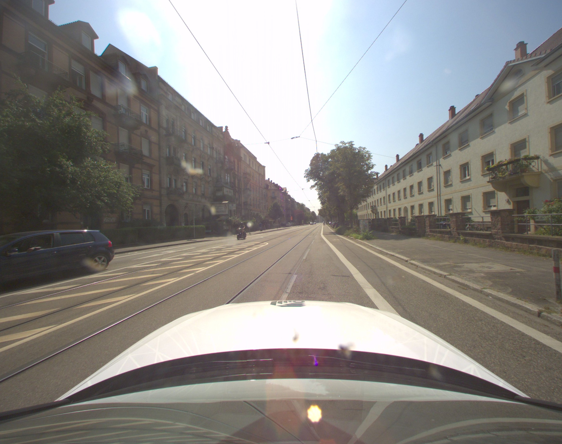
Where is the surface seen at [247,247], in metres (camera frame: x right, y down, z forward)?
(-2.38, 1.73, 13.53)

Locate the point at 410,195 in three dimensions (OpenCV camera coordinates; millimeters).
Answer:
(19080, -3851, 32061)

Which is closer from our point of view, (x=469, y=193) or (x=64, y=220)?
(x=64, y=220)

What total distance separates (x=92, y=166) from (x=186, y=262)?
825cm

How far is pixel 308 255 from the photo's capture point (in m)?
9.51

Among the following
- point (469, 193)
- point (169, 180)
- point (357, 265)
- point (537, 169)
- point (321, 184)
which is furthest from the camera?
point (321, 184)

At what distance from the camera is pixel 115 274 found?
6808 millimetres

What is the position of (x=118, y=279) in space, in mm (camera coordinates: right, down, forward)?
(-4974, 1726, 6301)

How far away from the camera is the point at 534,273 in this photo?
5.11 metres

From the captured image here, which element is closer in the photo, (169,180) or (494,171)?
(494,171)

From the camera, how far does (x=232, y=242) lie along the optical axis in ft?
55.8

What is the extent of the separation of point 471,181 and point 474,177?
438 millimetres

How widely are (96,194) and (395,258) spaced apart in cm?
1557

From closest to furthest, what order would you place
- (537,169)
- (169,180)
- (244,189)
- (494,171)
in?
1. (537,169)
2. (494,171)
3. (169,180)
4. (244,189)

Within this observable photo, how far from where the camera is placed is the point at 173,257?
32.8 feet

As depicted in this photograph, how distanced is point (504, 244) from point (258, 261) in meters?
9.79

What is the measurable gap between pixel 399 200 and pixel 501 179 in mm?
22915

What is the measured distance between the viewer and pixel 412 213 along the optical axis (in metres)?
31.6

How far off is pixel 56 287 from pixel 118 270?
1916mm

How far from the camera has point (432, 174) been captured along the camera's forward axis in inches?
1000

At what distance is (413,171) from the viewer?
30.4 m

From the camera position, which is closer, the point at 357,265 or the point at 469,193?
the point at 357,265

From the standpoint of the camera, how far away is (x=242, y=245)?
14916mm
